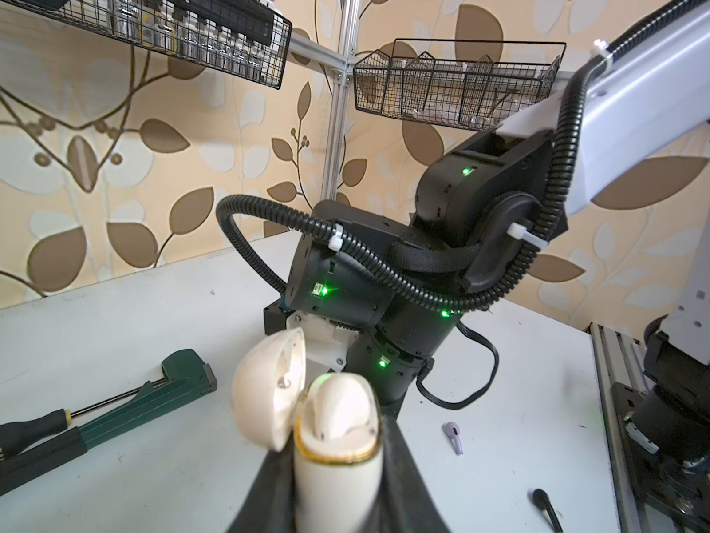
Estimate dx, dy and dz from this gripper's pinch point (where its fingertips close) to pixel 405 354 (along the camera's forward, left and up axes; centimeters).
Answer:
(13.0, -4.2, -1.1)

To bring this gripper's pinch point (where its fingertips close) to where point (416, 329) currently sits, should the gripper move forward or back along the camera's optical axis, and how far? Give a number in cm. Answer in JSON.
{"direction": "forward", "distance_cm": 11.2}

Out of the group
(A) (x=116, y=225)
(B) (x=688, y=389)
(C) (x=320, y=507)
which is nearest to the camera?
(C) (x=320, y=507)

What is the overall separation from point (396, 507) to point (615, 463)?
0.443 meters

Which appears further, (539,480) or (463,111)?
(463,111)

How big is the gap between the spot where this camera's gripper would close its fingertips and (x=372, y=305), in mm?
102

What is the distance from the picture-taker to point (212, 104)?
0.547m

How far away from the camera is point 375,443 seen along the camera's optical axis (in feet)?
0.230

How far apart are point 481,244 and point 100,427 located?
1.142 ft

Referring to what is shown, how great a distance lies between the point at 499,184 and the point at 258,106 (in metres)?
0.611

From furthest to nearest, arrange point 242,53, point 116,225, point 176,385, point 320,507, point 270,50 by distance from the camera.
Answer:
point 116,225 > point 270,50 > point 242,53 > point 176,385 > point 320,507

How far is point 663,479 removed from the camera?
33.4 cm

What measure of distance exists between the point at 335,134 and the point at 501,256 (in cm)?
76.9

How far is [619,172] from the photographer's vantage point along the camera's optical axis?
0.185 meters

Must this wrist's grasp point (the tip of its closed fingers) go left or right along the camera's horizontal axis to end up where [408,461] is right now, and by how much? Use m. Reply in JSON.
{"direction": "right", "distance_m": 0.017}

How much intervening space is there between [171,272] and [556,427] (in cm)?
62.1

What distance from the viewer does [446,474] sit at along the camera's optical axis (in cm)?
30.1

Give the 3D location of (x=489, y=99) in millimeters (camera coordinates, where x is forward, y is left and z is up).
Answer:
(612, -267, 314)

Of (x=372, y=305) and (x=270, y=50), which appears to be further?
(x=270, y=50)

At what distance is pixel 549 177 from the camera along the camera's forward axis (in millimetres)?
169

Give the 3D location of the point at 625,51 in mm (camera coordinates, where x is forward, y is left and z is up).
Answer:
(168, -145, 108)

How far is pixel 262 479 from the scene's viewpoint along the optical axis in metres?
0.062

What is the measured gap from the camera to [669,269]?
569 mm

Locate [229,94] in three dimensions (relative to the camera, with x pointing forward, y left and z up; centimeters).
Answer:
(56.9, 24.8, 31.6)

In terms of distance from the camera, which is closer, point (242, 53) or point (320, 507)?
point (320, 507)

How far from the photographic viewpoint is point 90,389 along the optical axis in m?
0.299
